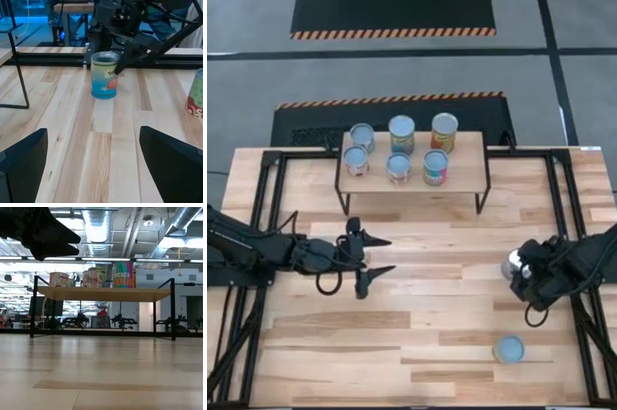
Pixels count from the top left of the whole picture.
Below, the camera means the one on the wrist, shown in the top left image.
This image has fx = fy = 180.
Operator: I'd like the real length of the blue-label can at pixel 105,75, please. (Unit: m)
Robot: 0.114 meters
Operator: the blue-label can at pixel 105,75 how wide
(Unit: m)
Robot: 0.059 meters
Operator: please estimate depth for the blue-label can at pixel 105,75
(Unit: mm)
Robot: 417 millimeters
